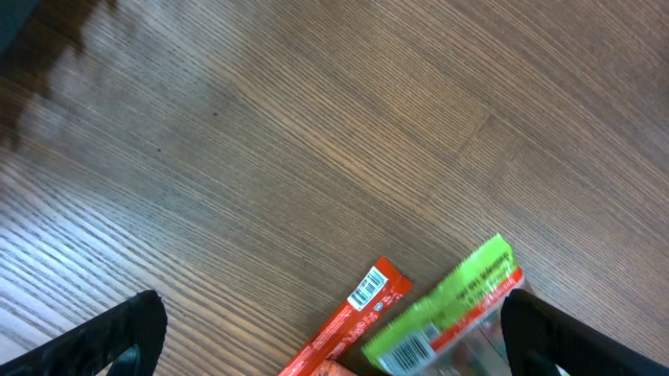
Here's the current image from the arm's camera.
(1) What's the forward offset of the barcode label seen at [372, 283] from the fingertips along the tool axis?
a: 12.9 cm
b: 8.0 cm
Solution: a: 12.9 cm
(2) From where this photo was taken, how far away is the pale green packet?
a: 17.1 cm
b: 10.7 cm
c: 27.4 cm
Solution: c: 27.4 cm
(3) Relative to where the hand is now, is the barcode label seen at [372, 283] left or right?
a: left
b: right
Solution: b: right
(4) The pale green packet sits on which side of the fingers, left or right?
a: left
b: right
Solution: b: right
(5) From the end effector's own viewpoint, up or down to point at the pale green packet?
a: down
b: up
Solution: a: down
